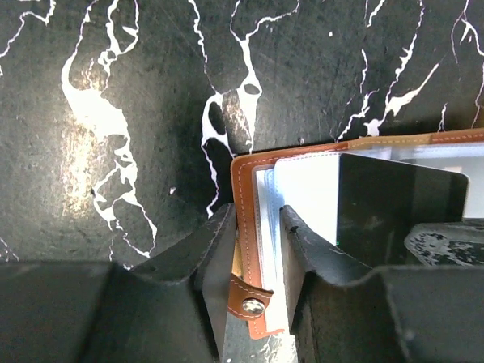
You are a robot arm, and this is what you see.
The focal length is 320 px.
how far is the hand from the brown card holder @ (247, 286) at the finger tips
In millimeters, please. -> 34 millimetres
